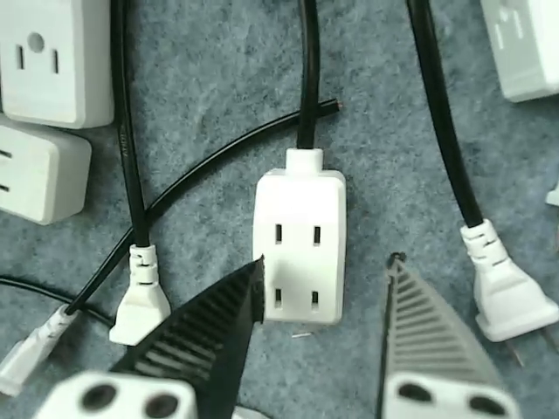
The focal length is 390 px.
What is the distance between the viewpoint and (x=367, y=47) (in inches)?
4.87

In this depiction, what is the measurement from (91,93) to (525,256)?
0.152 m

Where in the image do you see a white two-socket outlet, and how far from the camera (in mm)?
(299, 236), 122 mm

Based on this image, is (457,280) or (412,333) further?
(457,280)

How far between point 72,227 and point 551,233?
173 mm

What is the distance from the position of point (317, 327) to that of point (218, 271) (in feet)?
0.143

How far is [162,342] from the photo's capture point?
91mm

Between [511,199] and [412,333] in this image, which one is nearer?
[412,333]

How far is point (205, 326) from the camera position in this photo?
9.7 cm

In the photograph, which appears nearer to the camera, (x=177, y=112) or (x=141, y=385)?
(x=141, y=385)

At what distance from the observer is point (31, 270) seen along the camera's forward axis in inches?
6.47

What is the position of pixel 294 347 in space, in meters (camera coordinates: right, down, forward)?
(0.006, 0.054, 0.155)

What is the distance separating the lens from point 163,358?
0.086 metres

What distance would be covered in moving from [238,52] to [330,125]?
0.039 meters

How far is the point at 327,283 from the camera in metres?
0.125

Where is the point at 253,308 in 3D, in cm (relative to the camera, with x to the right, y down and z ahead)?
(-0.7, 2.9, 11.6)

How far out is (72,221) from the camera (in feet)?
0.510

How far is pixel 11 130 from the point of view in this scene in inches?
5.04
